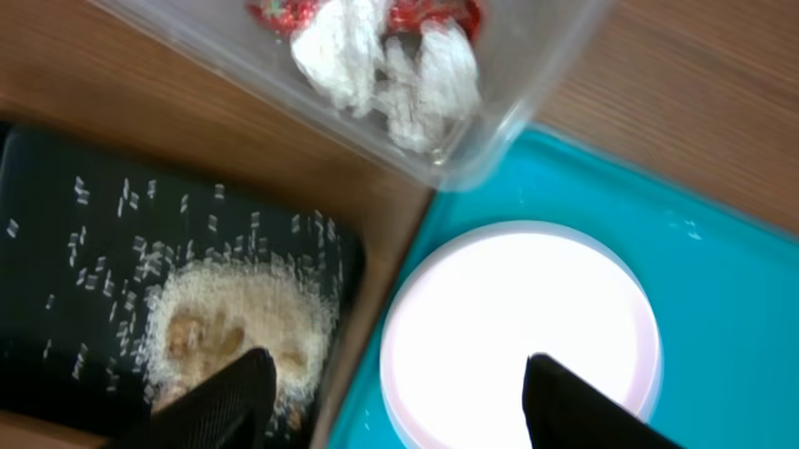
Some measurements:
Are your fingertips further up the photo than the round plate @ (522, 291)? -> no
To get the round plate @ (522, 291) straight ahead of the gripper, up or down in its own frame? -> down
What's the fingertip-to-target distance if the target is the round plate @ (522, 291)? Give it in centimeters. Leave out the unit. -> 20.0
